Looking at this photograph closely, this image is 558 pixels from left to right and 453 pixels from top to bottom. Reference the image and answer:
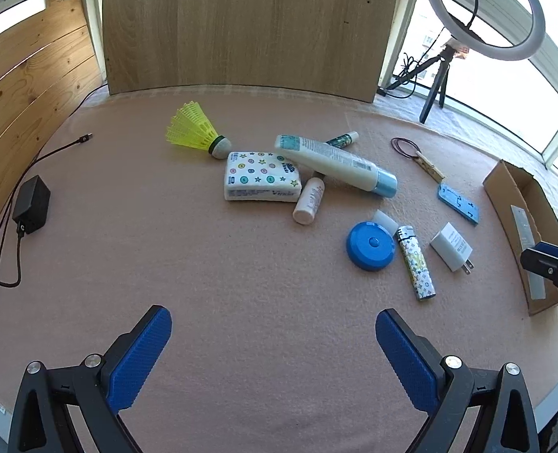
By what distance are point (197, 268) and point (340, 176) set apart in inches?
6.61

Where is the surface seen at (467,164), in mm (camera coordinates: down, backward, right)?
(-120, -358, 358)

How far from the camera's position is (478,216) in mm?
273

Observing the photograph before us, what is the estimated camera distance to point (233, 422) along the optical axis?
0.140m

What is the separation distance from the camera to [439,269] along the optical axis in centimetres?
23.0

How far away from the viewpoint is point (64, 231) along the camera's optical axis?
0.208m

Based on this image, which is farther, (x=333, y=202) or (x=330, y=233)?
(x=333, y=202)

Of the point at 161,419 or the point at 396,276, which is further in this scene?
the point at 396,276

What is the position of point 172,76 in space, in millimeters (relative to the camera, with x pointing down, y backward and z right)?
(-292, -379, -203)

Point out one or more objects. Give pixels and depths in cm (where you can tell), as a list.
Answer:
- patterned lighter [415,262]: 22.0 cm
- tripod [438,82]: 36.7 cm
- small bottle [309,202]: 23.3 cm
- tissue pack [261,178]: 23.3 cm
- black adapter [32,204]
- yellow shuttlecock [193,130]: 25.7 cm

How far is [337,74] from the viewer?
385mm

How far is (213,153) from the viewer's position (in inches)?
10.63

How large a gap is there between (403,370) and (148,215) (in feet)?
0.823

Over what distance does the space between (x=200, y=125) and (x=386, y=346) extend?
0.276 meters

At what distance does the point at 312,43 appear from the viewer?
1.129ft

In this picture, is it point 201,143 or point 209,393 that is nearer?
point 209,393

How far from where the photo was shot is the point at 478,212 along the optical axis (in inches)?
11.43

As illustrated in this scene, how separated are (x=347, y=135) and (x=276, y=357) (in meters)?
0.284
